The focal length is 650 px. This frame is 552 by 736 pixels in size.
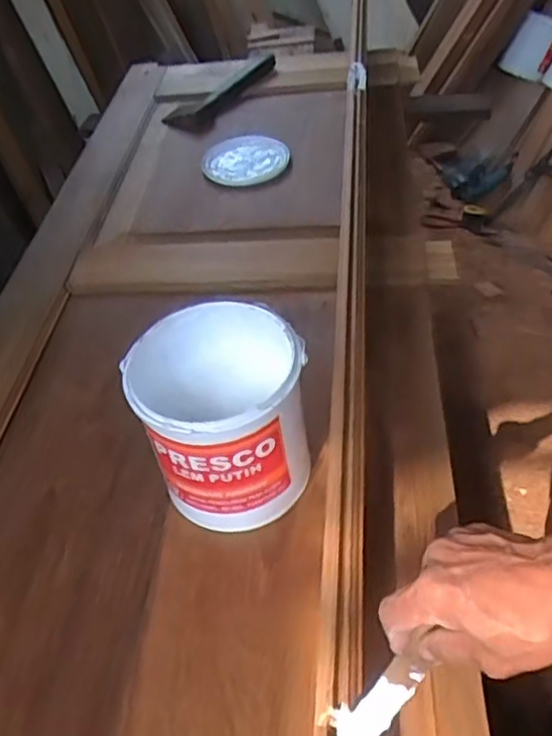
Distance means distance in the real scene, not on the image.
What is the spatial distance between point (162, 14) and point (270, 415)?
5.001 feet

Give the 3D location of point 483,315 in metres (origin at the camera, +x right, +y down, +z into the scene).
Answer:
(0.582, -0.148, 1.822)

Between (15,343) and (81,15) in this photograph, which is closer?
(15,343)

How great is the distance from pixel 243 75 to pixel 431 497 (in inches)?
43.86

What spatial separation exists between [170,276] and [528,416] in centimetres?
98.8

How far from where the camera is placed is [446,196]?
2.165m

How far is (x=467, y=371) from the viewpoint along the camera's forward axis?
67.84 inches

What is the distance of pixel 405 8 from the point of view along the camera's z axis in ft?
6.884

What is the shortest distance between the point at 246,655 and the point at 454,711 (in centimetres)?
19.6

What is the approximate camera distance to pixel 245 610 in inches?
26.52

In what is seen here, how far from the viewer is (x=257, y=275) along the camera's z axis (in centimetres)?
104.0

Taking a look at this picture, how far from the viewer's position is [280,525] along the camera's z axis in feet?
2.403

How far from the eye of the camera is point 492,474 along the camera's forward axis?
1512mm

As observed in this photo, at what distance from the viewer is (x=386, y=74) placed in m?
1.435

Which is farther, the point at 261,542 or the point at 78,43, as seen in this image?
the point at 78,43

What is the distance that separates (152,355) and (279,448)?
6.85 inches

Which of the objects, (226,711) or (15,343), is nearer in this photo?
(226,711)

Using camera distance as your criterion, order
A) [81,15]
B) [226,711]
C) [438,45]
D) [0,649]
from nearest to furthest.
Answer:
[226,711] < [0,649] < [81,15] < [438,45]

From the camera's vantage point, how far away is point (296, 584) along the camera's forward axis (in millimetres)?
683

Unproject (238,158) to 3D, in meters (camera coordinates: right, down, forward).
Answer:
(-0.073, -0.407, 1.249)

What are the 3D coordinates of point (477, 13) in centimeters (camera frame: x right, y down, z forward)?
(77.9, -136.7, 246.3)

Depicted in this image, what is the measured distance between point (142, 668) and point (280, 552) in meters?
0.178

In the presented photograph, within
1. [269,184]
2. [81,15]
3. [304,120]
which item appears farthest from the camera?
[81,15]
